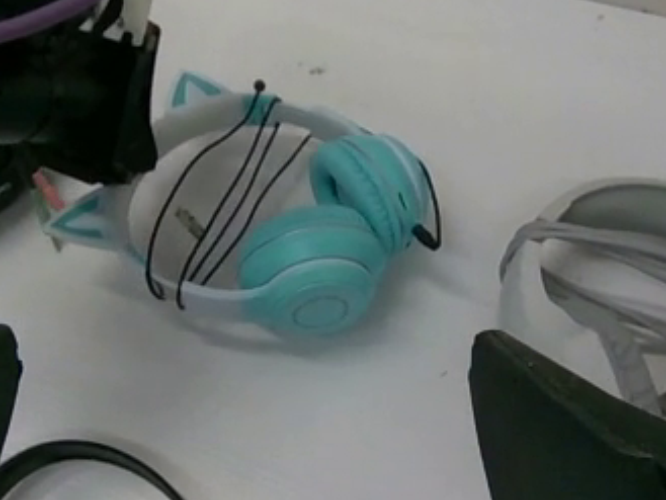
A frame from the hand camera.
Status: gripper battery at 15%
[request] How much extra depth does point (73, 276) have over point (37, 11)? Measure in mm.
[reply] 228mm.
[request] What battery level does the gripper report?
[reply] 15%
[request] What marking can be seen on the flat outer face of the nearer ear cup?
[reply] It has a thin circular outline on it.
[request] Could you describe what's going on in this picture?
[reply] A pair of cat-ear headphones lies on a pale surface with a thin black cable wrapped around its headband. To the right is a light grey curved band with a flat grey cable or strap wound around it, only partly in view. Dark gripper parts show at the edges, along with a curved black band or cable at the bottom left.
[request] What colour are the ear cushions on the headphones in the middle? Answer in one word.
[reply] Turquoise
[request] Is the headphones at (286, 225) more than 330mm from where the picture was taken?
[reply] Yep.
